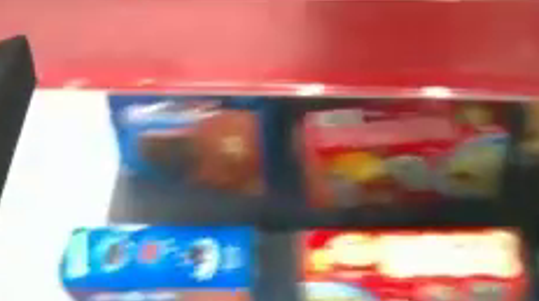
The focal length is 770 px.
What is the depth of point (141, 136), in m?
0.586
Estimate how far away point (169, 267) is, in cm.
50.3
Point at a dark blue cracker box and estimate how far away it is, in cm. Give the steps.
Location: (152, 276)
Endpoints: (61, 278), (250, 278)
Size in the image = 250 - 61 = 189 px
Actual size: about 12.6 cm
Distance = focal length * actual size / size in the image = 770 * 12.6 / 189 = 51.3 cm
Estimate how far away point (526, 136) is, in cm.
56.1
